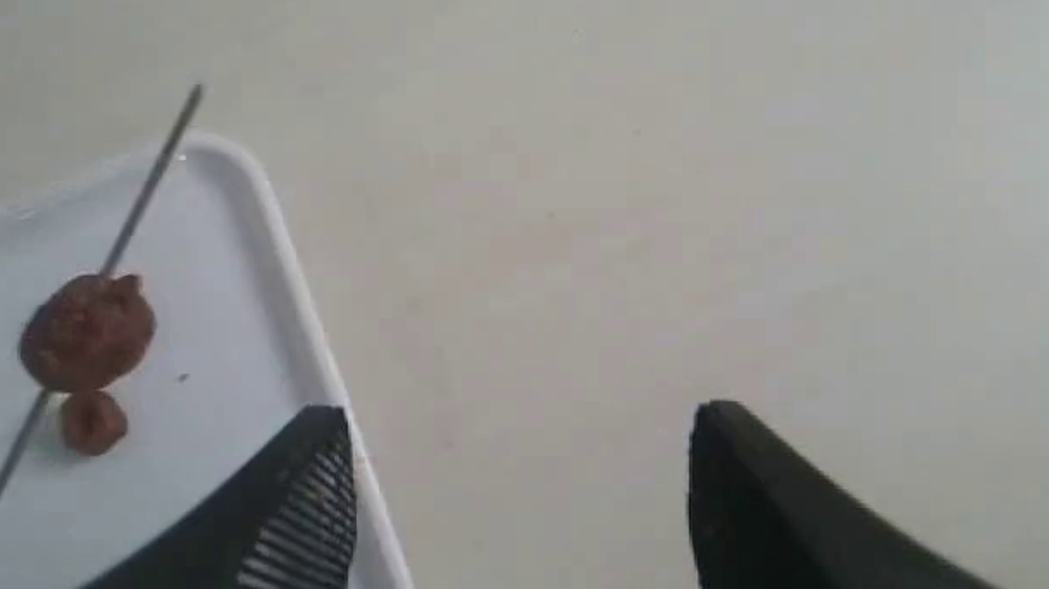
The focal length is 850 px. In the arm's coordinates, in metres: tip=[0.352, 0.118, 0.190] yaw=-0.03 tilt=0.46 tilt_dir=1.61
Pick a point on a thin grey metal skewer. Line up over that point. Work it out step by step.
Thin grey metal skewer: pixel (193, 100)
Where the gripper would land: (524, 373)
Gap right in the picture ≈ -0.137 m
Gap up in the picture ≈ 0.107 m
Picture right, in the arm's axes = (cos(yaw), sin(yaw)) = (cos(-0.03), sin(-0.03)) = (1.000, -0.030)
Picture up, in the arm's axes = (-sin(yaw), cos(yaw)) = (0.030, 1.000)
Move = gap right × picture right + gap up × picture up = -0.137 × (1.000, -0.030) + 0.107 × (0.030, 1.000) = (-0.134, 0.111) m
Goal = tip + move = (0.352, 0.118) + (-0.134, 0.111) = (0.218, 0.229) m
Length of the move = √((-0.134)² + 0.111²) = 0.174 m
Lined up before moving (within 0.02 m)? 0.174 ≥ 0.02, so no
